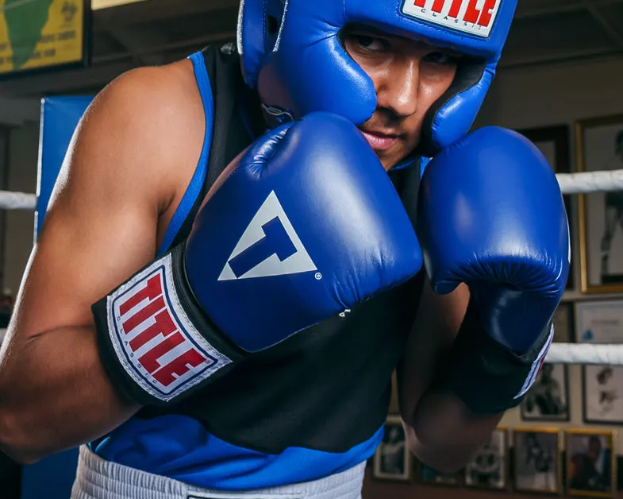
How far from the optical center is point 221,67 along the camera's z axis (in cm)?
101

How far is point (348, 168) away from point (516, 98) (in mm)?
4581

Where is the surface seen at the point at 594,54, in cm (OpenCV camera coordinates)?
(145, -100, 488)

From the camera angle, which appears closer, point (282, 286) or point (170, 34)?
point (282, 286)

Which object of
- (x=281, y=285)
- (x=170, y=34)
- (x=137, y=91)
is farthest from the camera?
(x=170, y=34)

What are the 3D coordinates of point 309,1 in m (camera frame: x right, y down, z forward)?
(0.00, -0.23, 0.88)

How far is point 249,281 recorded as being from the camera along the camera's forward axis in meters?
0.76

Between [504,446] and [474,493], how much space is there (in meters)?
0.31

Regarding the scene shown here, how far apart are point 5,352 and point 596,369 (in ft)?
14.4

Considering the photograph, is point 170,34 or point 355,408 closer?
point 355,408

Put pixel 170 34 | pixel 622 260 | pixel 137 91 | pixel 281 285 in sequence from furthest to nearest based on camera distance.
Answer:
pixel 170 34 → pixel 622 260 → pixel 137 91 → pixel 281 285

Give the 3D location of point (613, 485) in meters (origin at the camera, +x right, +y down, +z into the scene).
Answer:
(1.48, 1.14, 4.83)

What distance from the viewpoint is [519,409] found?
5120mm

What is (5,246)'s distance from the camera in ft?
23.3

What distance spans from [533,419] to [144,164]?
4.51m

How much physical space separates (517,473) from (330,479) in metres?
4.33

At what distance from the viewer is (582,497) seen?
4.92 m

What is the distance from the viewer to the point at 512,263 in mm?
850

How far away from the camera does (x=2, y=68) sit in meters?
2.61

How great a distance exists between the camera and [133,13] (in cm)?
543

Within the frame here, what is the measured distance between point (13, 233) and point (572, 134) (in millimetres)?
4041

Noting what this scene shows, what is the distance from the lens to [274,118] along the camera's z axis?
0.96m

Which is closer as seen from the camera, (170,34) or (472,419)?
(472,419)
